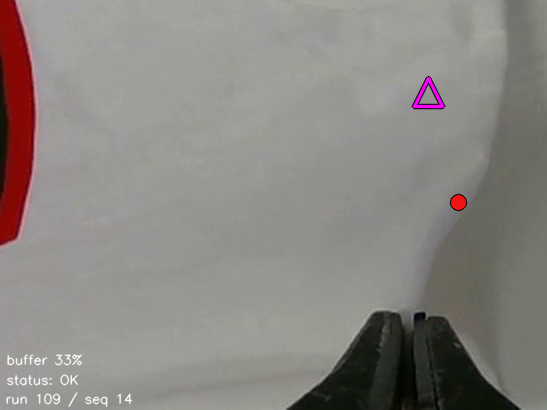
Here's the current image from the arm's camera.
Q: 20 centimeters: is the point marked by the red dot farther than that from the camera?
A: Yes
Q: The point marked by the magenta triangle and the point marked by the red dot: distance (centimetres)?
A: 3.8
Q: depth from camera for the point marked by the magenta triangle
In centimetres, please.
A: 25.7
